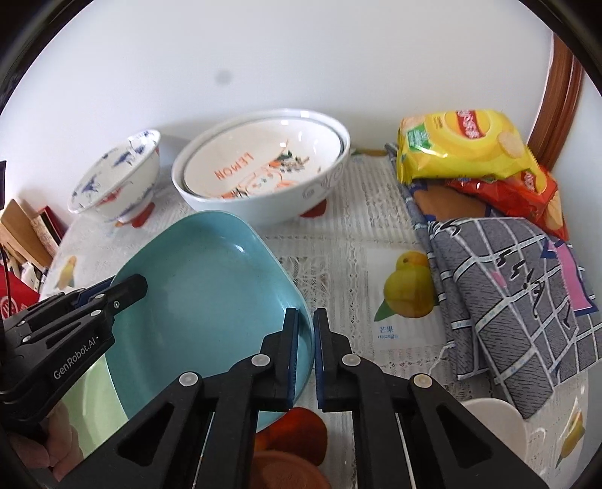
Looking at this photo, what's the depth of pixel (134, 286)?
13.1 centimeters
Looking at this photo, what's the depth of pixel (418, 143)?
21.9 centimeters
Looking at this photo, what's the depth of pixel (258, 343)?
13.0 centimeters
